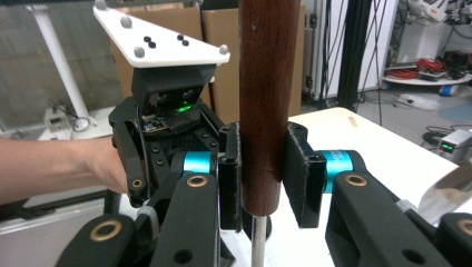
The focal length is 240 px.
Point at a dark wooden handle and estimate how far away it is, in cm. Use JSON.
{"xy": [267, 17], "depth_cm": 7.3}
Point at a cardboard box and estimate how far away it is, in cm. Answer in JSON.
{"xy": [220, 19], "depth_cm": 164.3}
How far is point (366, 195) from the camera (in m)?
0.061
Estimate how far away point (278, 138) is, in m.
0.092
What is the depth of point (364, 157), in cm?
45.4
